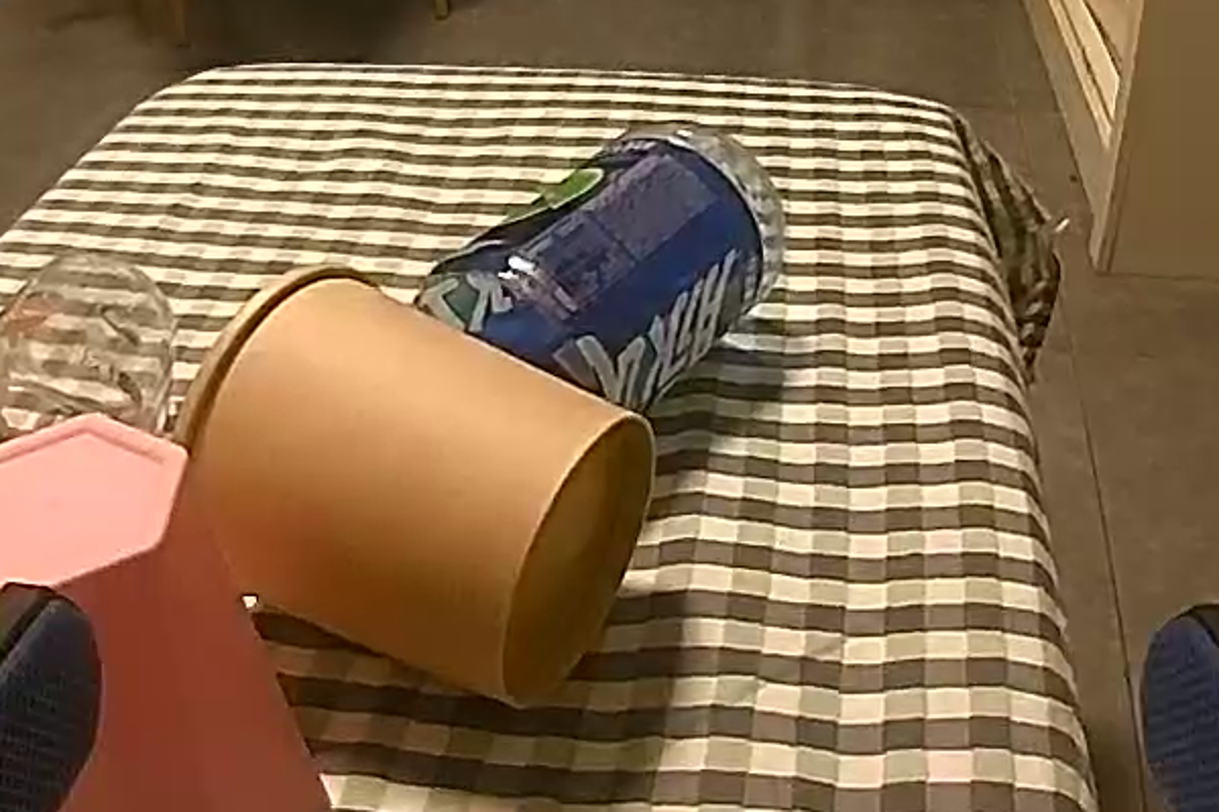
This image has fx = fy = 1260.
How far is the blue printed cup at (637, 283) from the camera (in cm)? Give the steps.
True size ≈ 6.3 cm
Edges: (550, 196), (706, 352)
Size in pixels = √((706 − 550)² + (352 − 196)²) = 221 px
Distance = focal length × true size ÷ size in pixels = 1260 × 6.3 ÷ 221 = 35.9 cm
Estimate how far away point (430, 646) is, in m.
0.25
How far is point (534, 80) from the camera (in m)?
0.59
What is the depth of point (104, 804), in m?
0.21
